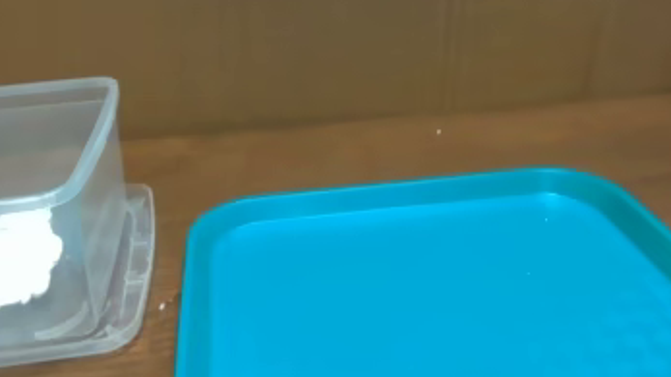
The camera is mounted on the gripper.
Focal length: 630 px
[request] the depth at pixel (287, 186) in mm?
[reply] 514
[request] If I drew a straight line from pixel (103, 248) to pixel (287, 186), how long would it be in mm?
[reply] 182
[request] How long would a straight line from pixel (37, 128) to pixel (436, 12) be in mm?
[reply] 360
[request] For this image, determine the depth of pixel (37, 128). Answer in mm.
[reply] 452
